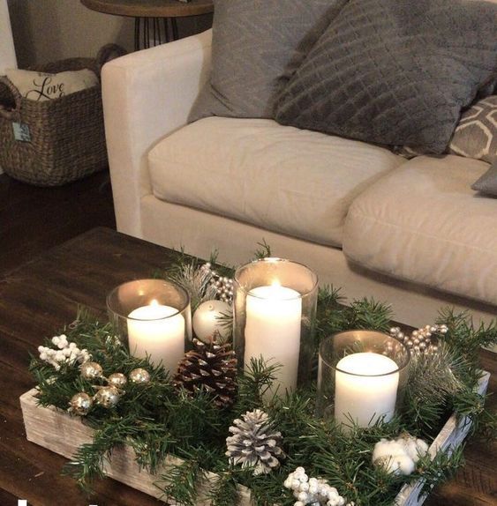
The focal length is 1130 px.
Tell me the distance from the viewpoint to the pillar candle at x=274, y=331. In m, please. Return JSON.
Answer: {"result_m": 1.65}
Estimate the pine cone at x=209, y=370's real width, not how big it looks in the image. In m, please. Return JSON.
Answer: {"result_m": 0.09}
how long the beige sofa seat cushion at x=267, y=174 in real life
In m, please. Return JSON.
Answer: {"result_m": 0.59}
